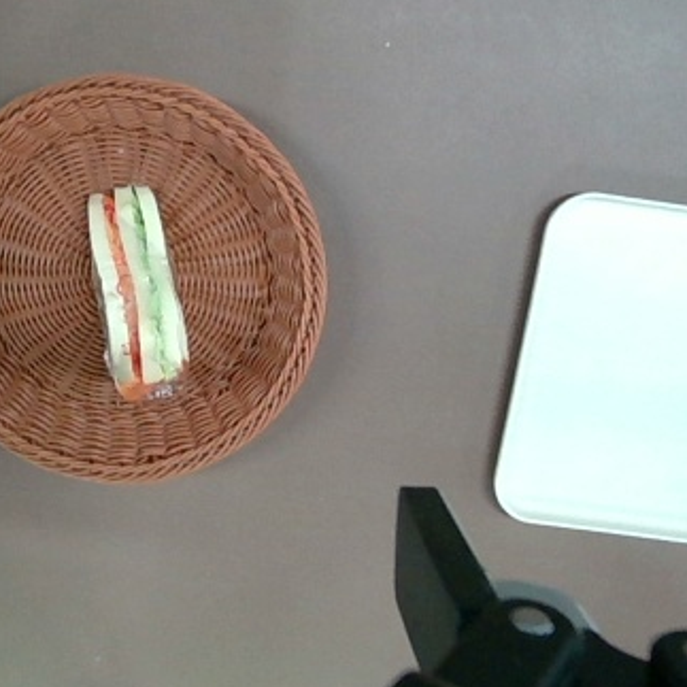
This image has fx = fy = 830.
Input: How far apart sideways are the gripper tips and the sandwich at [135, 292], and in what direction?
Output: Maybe 4.3 cm left.
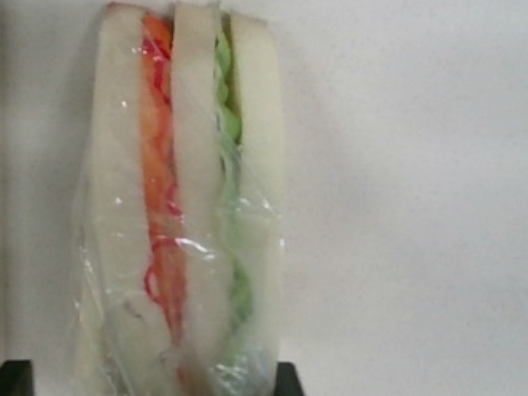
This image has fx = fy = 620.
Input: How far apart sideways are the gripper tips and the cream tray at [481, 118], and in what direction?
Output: Maybe 10.1 cm right.
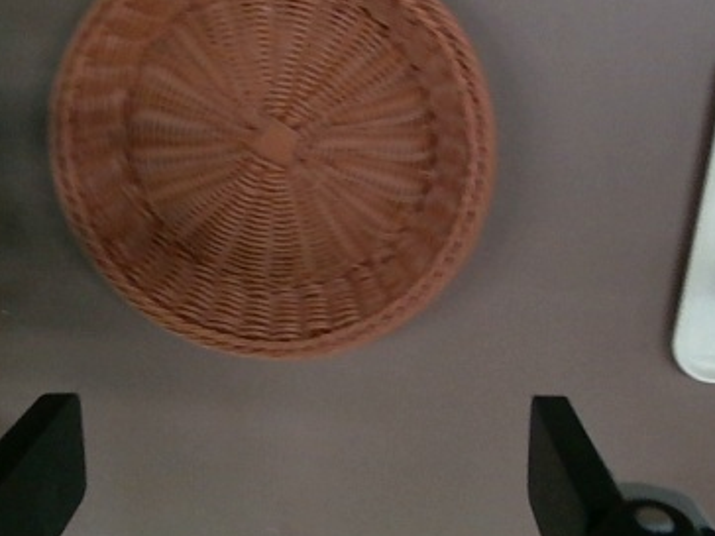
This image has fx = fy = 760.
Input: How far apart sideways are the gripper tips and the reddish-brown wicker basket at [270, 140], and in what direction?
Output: Maybe 5.6 cm left.
